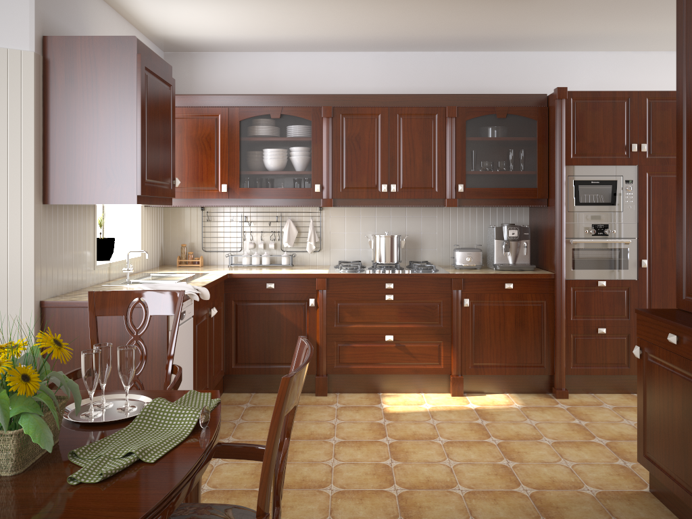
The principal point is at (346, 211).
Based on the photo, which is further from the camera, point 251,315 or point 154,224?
point 154,224

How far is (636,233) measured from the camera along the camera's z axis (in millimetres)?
3982

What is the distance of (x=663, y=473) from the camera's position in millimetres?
2384

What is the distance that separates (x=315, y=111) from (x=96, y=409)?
2.96 m

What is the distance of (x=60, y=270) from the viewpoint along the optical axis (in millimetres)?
2935

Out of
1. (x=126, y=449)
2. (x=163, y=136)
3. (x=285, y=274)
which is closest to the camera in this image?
(x=126, y=449)

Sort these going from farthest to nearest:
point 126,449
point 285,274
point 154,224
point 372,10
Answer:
point 154,224 > point 285,274 > point 372,10 > point 126,449

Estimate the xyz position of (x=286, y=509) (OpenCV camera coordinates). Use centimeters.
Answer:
(-24, 122, 245)

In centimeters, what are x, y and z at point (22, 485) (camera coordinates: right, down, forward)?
(-55, 47, 102)

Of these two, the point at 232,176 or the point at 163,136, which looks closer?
the point at 163,136

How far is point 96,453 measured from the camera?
1.14m

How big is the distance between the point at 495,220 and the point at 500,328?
0.92 meters

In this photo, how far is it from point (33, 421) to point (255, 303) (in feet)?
9.66

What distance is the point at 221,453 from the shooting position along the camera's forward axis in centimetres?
137

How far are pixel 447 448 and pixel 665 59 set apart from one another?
339 centimetres

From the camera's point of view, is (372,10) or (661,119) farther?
(661,119)

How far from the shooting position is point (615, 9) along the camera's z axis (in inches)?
142

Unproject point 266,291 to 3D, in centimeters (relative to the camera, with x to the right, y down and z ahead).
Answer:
(-53, 53, 399)

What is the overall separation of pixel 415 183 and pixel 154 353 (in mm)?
2103

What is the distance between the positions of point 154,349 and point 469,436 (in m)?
1.73

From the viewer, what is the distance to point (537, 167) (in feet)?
13.4

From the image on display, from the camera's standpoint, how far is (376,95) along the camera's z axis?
4.12m

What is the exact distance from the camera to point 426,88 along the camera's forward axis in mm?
4563
